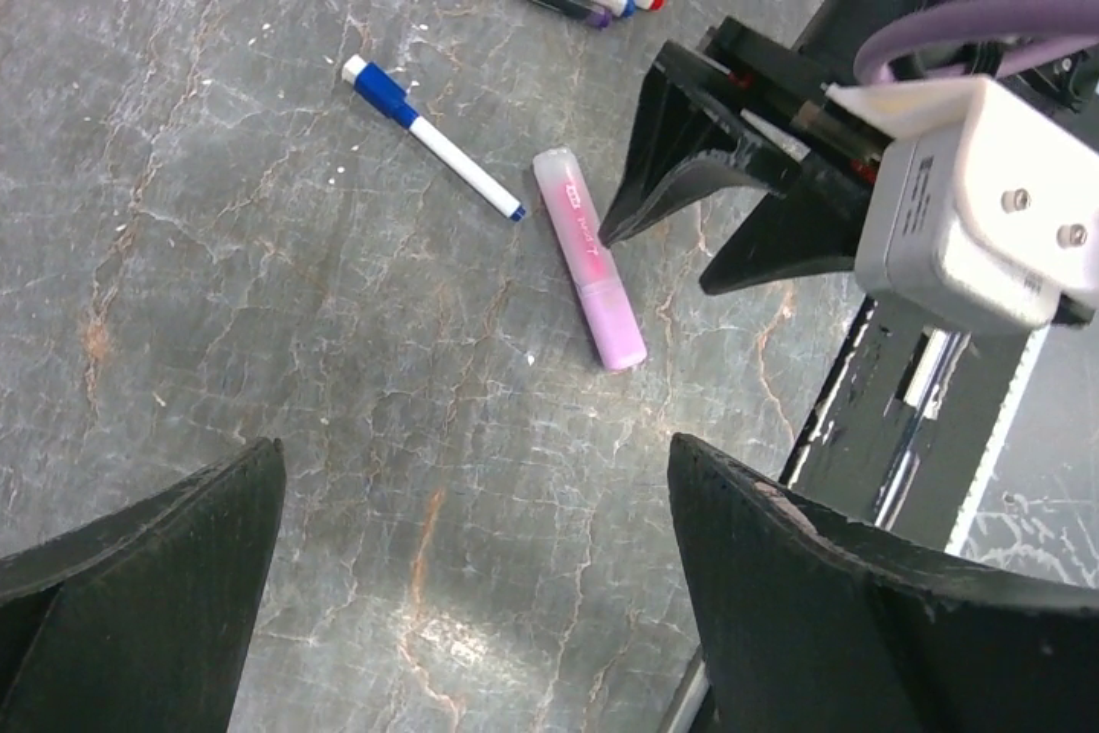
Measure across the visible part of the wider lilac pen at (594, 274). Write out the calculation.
True span ≈ 12.0 cm
Edge pixels: (549, 151), (628, 367)
Apparent span = √((628 - 549)² + (367 - 151)²) = 230 px
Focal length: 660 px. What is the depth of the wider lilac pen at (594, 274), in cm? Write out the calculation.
Distance from the camera = focal length × true span / apparent span = 660 × 12.0 / 230 = 34.4 cm
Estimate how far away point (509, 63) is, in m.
0.349
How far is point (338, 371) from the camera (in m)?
0.312
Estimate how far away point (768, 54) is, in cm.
21.5
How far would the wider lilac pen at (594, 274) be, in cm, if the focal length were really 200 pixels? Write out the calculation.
Distance from the camera = focal length × true span / apparent span = 200 × 12.0 / 230 = 10.4 cm
